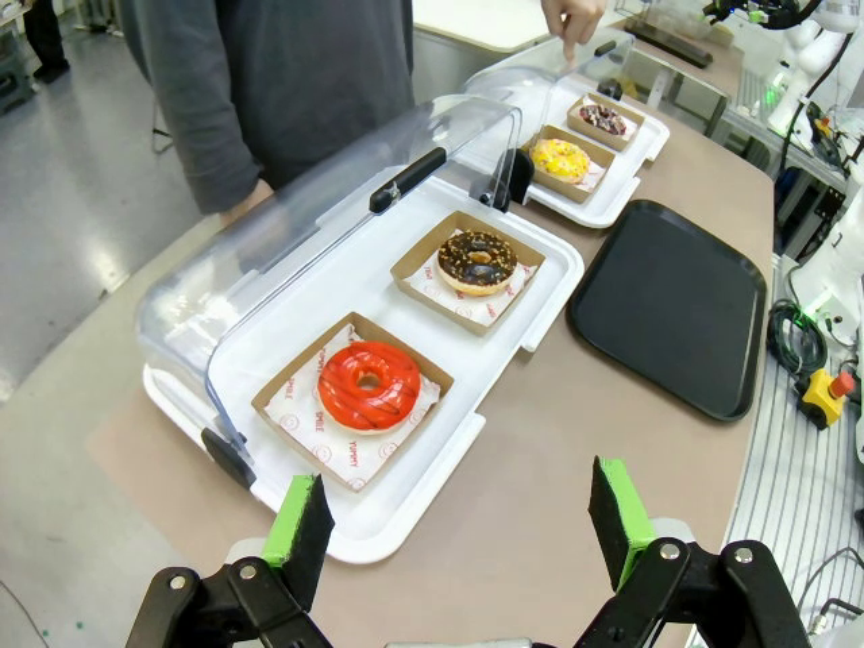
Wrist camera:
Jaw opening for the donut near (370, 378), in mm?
89 mm

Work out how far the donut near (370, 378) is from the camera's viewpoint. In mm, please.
451 mm

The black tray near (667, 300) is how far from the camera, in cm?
60.7 cm

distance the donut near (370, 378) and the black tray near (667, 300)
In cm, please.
41.4 cm

